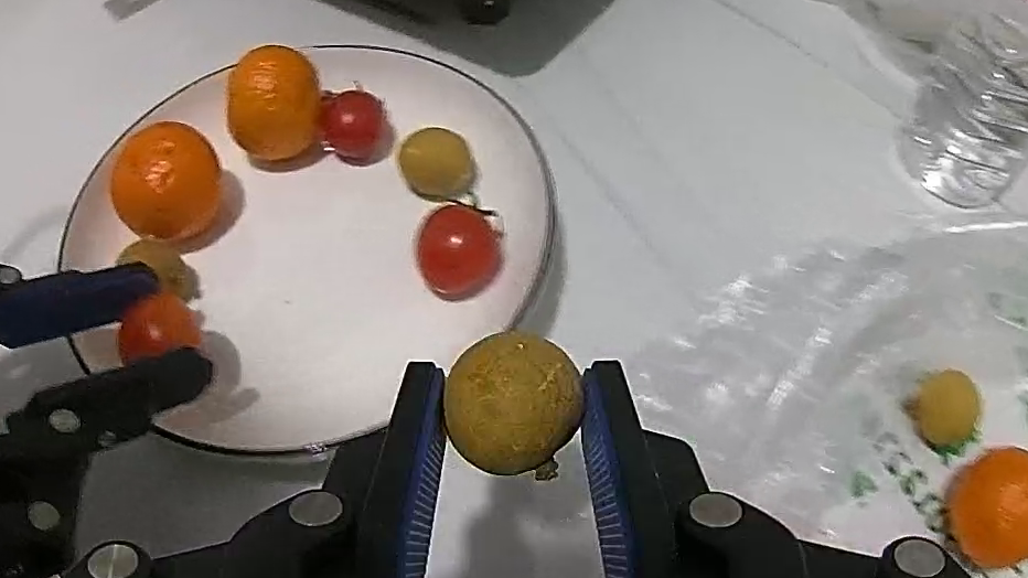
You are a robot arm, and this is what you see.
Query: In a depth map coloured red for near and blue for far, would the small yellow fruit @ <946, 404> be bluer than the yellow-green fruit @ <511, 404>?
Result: yes
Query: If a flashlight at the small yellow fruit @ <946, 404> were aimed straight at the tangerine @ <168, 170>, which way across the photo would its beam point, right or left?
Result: left
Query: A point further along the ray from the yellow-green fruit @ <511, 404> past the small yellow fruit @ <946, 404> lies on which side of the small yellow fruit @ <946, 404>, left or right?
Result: right
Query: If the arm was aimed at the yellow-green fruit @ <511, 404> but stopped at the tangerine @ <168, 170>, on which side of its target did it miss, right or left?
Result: left
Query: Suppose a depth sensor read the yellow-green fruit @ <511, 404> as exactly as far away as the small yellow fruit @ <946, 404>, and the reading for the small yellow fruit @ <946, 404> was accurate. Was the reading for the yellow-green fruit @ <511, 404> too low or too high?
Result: too high
